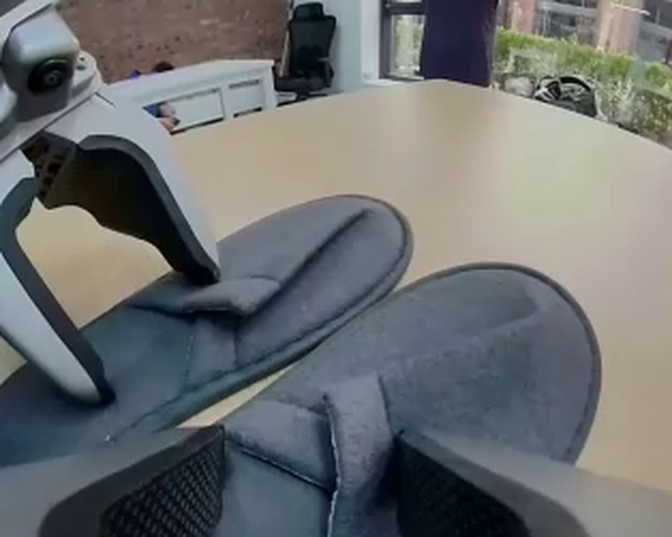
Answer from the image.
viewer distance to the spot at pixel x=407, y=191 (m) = 0.254
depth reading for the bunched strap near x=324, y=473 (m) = 0.090
